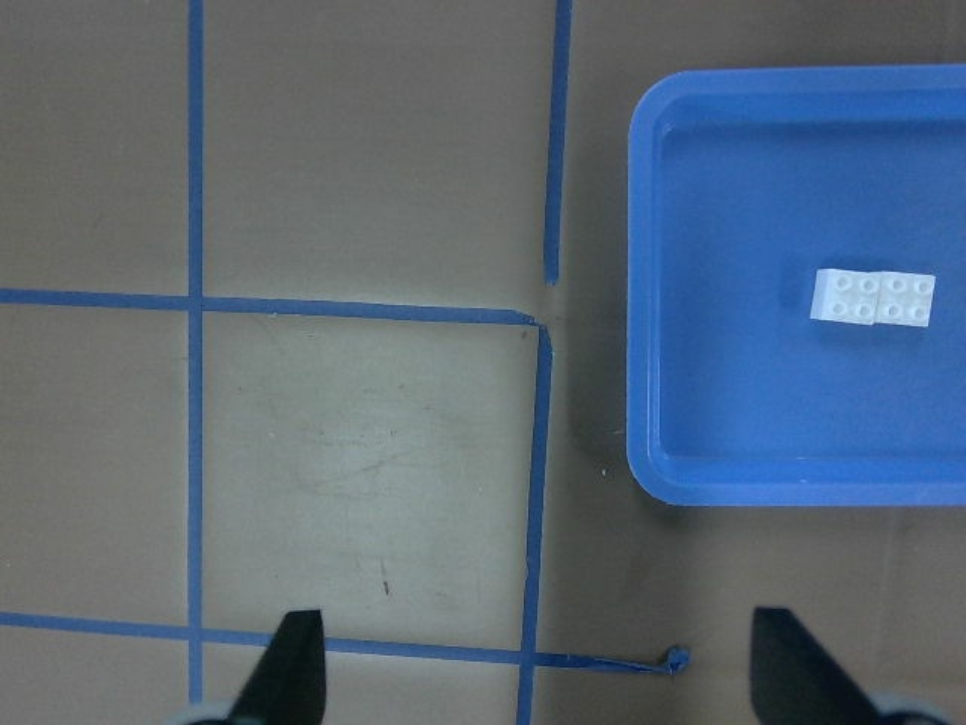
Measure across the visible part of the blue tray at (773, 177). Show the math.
Real span: about 26.4 cm
Edge pixels: (796, 70), (796, 505)
Span in pixels = 505 - 70 = 435 px
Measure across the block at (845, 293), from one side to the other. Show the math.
Real span: about 3.2 cm
Edge pixels: (842, 322), (848, 271)
Span in pixels = sqrt((848 - 842)^2 + (322 - 271)^2) = 51 px
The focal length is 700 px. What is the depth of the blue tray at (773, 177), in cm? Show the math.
Depth = focal length * real span / span in pixels = 700 * 26.4 / 435 = 42.5 cm
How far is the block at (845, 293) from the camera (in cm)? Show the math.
Depth = focal length * real span / span in pixels = 700 * 3.2 / 51 = 43.9 cm
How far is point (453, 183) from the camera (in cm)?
46.4
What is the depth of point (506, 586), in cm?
49.2
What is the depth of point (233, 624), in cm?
50.7
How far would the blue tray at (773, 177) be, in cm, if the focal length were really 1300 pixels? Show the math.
Depth = focal length * real span / span in pixels = 1300 * 26.4 / 435 = 78.9 cm
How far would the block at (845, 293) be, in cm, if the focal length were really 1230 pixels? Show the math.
Depth = focal length * real span / span in pixels = 1230 * 3.2 / 51 = 77.2 cm
